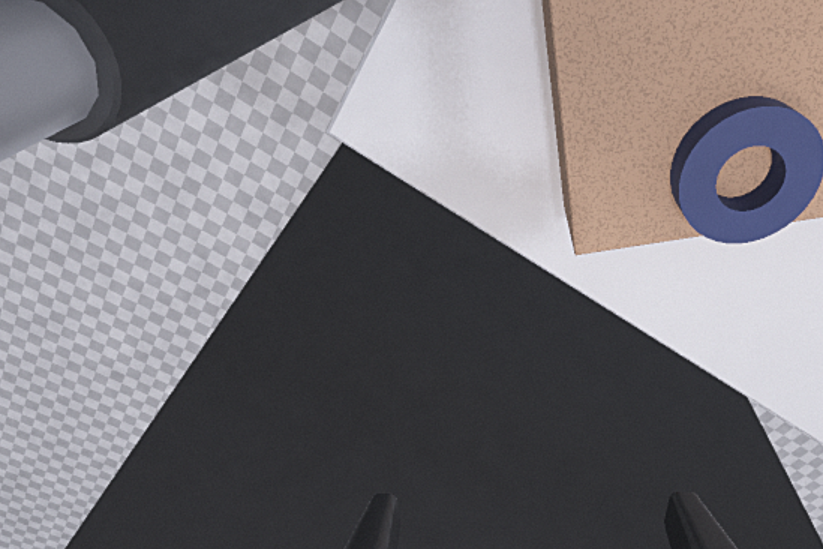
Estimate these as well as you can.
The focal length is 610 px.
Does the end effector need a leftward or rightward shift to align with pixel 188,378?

left

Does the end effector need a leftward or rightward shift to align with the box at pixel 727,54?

right

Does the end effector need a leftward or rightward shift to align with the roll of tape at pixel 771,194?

right

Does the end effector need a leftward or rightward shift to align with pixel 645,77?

right

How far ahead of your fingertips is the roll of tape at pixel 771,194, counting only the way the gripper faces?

approximately 19.8 centimeters

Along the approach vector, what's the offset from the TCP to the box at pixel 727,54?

approximately 21.3 centimeters

